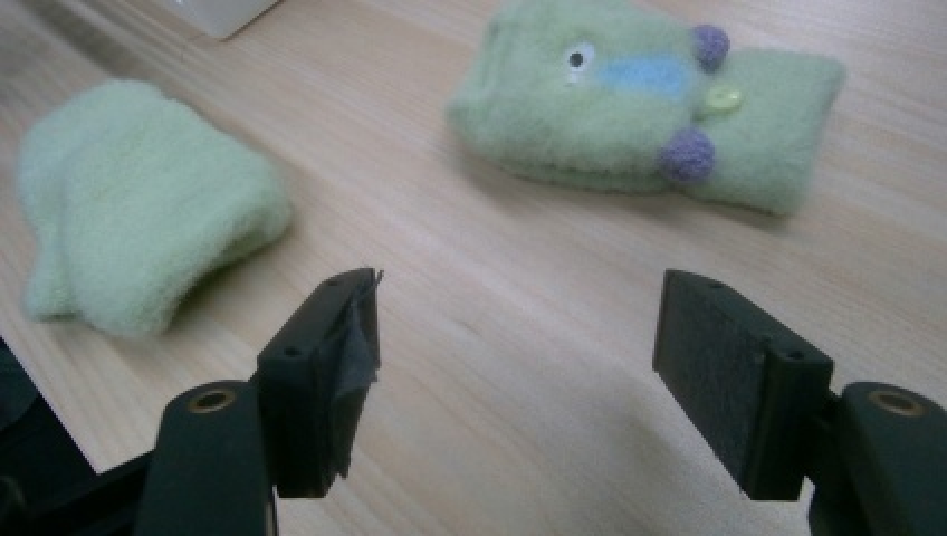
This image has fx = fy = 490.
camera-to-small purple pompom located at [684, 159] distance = 13 cm
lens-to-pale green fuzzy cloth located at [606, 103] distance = 14 cm
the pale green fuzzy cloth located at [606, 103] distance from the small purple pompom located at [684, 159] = 3 cm
